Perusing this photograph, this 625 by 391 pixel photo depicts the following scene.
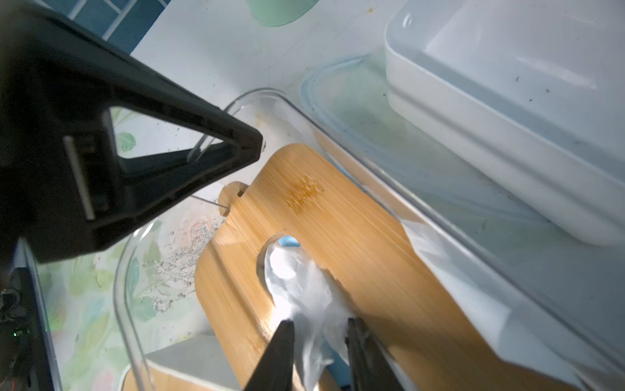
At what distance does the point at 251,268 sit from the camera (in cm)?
11.2

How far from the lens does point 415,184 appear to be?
0.579ft

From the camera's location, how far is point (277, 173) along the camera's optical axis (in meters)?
0.12

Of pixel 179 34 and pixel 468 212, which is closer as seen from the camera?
pixel 468 212

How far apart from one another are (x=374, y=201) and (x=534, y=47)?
19.3 cm

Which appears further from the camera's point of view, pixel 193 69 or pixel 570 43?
pixel 193 69

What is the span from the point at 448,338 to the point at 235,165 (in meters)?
0.12

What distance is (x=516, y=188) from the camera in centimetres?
15.3

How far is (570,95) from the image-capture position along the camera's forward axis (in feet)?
0.51

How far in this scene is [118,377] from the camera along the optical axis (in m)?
0.23

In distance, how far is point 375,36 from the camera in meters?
0.22

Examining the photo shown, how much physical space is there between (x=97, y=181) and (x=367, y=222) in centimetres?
10.1

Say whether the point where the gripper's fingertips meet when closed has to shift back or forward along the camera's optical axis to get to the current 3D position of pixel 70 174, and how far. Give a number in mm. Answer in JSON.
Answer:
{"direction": "back", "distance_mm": 31}

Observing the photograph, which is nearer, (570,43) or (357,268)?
(357,268)

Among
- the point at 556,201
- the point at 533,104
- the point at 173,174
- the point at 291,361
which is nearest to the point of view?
the point at 291,361

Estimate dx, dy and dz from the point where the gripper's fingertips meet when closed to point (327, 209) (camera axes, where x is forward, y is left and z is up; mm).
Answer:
(10, -5, 48)

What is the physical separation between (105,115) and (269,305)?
89 mm

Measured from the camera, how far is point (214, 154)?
10.8 centimetres

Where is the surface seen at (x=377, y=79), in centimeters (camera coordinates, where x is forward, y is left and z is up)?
(20.8, -5.8, 10.8)

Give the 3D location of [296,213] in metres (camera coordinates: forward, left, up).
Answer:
(0.110, 0.009, -0.005)

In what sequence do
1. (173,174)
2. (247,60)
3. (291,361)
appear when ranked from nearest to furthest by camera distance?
(291,361), (173,174), (247,60)

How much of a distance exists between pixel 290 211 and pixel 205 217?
0.16 m

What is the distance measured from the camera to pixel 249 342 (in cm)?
10.4

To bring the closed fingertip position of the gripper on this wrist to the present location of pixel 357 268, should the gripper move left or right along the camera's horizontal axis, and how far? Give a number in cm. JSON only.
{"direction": "right", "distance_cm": 1.7}

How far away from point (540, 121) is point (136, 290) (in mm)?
403

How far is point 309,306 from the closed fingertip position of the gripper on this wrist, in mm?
9

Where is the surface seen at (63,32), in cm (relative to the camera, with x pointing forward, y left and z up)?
(6.5, 7.5, 4.7)
